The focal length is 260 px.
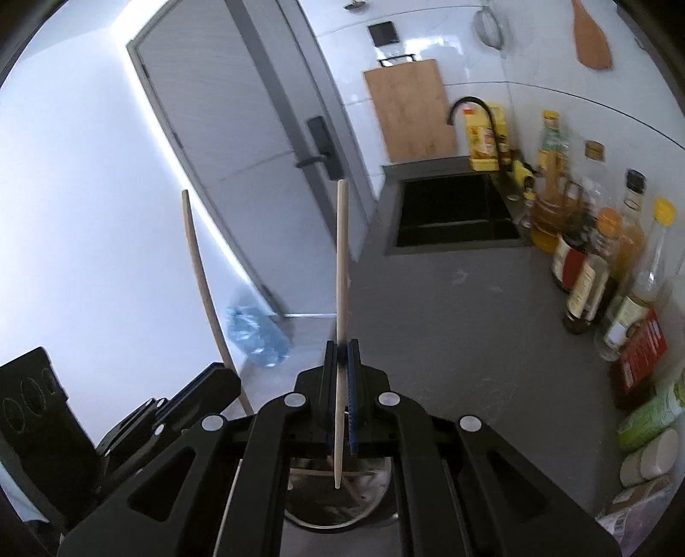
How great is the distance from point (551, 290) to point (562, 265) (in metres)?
0.054

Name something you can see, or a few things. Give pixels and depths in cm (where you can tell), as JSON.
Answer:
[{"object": "grey tabletop", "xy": [450, 326], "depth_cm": 39.8}, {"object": "black sink", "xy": [454, 214], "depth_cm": 62.7}, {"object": "bottles", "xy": [587, 279]}, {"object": "door", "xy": [257, 129], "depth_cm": 95.7}]

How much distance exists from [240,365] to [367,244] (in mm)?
1349

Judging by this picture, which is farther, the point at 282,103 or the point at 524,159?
the point at 282,103

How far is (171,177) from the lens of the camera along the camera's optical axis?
1123 mm

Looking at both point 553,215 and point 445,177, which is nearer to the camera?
point 553,215

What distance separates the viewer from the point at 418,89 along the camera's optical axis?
668mm

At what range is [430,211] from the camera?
67.8cm

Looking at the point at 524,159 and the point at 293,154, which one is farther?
the point at 293,154

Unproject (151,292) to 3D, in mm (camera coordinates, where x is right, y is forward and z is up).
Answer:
(-926, 1054, -39)

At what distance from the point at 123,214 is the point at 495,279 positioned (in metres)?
1.424

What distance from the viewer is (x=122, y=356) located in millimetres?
872

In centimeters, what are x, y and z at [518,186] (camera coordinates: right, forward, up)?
(53.9, 61.8, 29.6)

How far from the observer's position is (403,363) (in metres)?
0.380

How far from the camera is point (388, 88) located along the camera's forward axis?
69.2 centimetres

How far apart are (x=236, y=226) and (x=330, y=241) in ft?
1.829

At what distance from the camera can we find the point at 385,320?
17.92 inches

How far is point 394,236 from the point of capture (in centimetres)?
63.8
